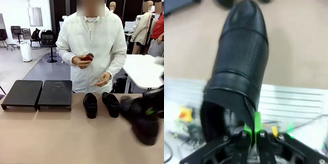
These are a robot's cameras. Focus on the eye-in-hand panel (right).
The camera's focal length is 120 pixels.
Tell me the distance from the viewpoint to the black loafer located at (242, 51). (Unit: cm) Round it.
About 14 centimetres
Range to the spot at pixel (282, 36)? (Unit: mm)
About 385 millimetres
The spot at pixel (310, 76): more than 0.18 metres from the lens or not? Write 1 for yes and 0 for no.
1
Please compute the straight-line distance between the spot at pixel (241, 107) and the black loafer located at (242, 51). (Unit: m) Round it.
About 0.07 metres
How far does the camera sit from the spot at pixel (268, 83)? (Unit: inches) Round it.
About 17 inches
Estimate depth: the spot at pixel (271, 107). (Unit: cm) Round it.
About 57 centimetres
